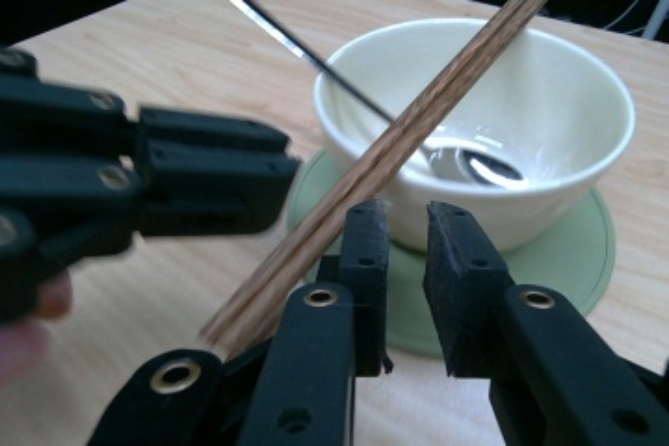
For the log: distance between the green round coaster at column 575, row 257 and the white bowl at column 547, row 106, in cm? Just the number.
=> 7.2
